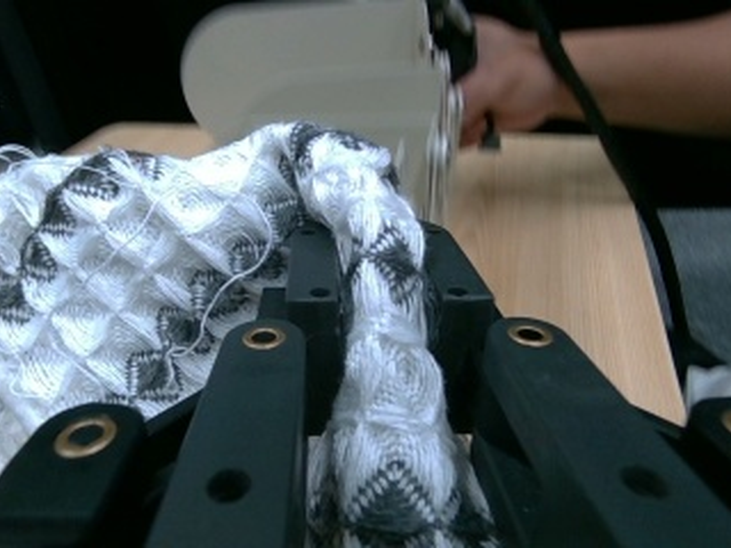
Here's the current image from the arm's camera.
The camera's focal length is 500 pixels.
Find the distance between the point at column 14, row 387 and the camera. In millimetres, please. Roughly 118 millimetres.
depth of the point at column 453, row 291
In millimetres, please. Roughly 86 millimetres.
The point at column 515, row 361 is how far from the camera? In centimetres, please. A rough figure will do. Roughly 7 centimetres.
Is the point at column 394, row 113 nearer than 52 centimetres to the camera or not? Yes.
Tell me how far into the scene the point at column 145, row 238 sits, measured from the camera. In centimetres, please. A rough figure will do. Roughly 12 centimetres.
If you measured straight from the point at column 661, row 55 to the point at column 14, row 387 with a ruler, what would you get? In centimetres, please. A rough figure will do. Roughly 43 centimetres.
